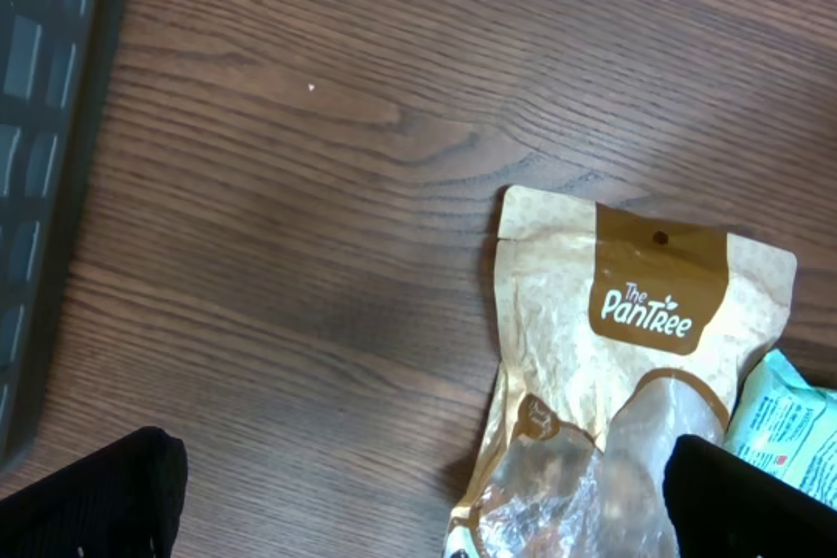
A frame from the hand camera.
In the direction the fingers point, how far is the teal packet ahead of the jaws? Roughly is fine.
11 cm
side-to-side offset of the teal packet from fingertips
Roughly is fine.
19 cm to the right
